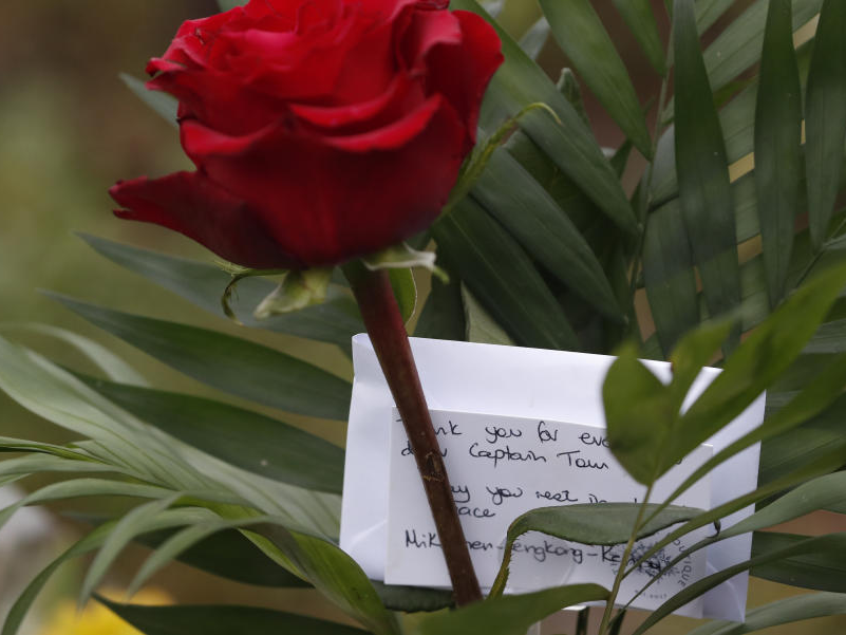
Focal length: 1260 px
Hey, how wide's the rose stem at [413, 419] in millimeters? Digits only.
7
How much is the distance from the rose stem at [413, 419] to the white envelope at [533, 400] in millimeters? Digits only.
43
How far does the camera sit from the rose stem at [413, 419] in millimeters? Digits only.
330
Check the length of the white envelope at [533, 400]. Use millimeters. Digits only.
117
Tell me how far into the scene the white envelope at [533, 400] sits, measured from the camera. Use millimeters. Digits only.
356
